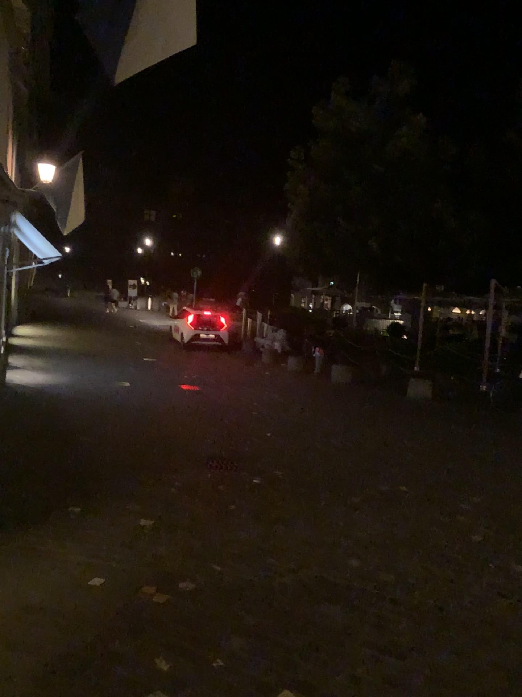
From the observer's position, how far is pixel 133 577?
3393mm

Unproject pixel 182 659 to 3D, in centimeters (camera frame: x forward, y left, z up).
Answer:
(262, 35, -143)

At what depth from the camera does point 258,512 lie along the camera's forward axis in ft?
15.4

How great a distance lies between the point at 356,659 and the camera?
274 centimetres

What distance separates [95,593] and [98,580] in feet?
0.54

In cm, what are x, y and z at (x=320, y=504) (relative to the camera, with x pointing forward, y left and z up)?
(496, -52, -139)

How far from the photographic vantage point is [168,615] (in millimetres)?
2986

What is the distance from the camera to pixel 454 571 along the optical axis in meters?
3.79

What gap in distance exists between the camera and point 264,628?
115 inches

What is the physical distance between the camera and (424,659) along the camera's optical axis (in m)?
2.79

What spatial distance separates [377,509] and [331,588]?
1.57 metres

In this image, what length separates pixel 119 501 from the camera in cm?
466

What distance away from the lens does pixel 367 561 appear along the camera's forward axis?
12.7ft

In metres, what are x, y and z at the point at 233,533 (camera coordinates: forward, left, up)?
(4.18, 0.19, -1.39)
